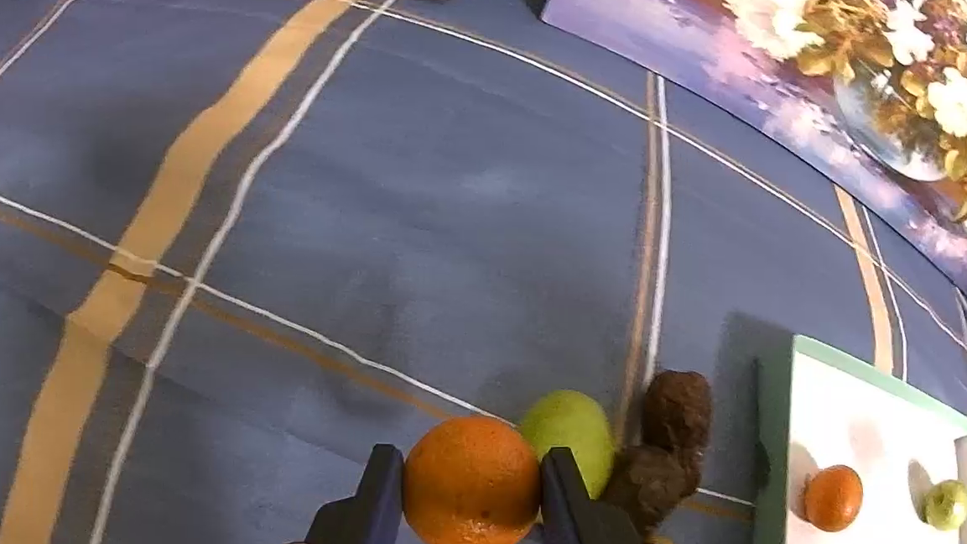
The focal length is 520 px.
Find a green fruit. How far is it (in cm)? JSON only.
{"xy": [562, 420], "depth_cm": 17.7}
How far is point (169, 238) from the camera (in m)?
0.196
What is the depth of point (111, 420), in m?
0.161
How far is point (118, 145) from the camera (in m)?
0.206
